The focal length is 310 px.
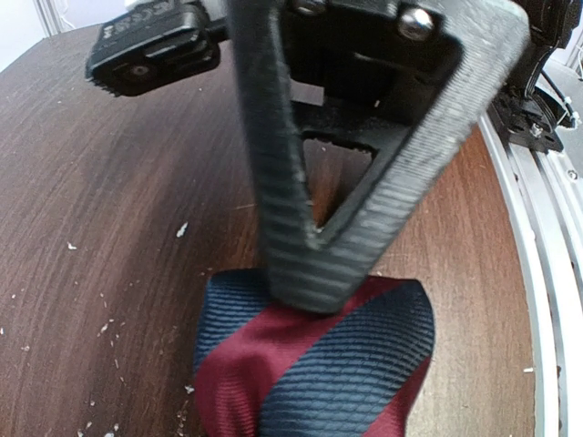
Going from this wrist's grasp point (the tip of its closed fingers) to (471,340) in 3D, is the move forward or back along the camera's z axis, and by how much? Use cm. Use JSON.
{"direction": "forward", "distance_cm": 2.4}

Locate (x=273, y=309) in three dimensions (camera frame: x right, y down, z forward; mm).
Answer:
(-6, 18, 64)

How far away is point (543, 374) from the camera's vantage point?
0.104 m

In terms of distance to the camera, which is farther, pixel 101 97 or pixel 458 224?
pixel 101 97

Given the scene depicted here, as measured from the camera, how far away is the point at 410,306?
62 millimetres

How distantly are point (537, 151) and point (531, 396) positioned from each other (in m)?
0.190

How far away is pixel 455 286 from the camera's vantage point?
132 millimetres

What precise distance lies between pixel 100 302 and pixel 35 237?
7.6 centimetres

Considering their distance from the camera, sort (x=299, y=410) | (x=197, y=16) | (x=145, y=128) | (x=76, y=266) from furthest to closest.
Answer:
(x=145, y=128) → (x=76, y=266) → (x=197, y=16) → (x=299, y=410)

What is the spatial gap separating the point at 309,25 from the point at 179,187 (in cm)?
12.8

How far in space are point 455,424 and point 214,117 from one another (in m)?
0.222

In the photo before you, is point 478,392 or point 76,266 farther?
point 76,266

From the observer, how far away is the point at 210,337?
2.52 inches

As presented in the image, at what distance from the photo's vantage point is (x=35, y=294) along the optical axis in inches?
4.74

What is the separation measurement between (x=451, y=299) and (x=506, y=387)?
0.051 meters

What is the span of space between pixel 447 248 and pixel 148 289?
5.77 inches

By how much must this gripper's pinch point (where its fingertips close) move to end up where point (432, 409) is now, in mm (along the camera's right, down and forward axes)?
(53, 21, 8)

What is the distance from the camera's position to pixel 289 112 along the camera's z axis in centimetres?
5.3

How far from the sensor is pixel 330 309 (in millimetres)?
60

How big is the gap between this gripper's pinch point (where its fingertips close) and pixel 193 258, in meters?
0.078

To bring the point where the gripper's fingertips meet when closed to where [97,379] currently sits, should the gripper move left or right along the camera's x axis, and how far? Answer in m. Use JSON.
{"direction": "left", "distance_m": 0.089}

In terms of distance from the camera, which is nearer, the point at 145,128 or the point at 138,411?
the point at 138,411

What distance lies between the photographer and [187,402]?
0.102 meters

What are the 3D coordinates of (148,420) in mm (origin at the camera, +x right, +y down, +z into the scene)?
(-60, 77, 96)

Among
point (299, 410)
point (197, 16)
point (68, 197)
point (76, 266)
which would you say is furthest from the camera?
point (68, 197)

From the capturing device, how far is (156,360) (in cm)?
11.0

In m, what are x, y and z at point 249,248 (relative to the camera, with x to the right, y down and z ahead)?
(-0.023, 0.010, 0.141)
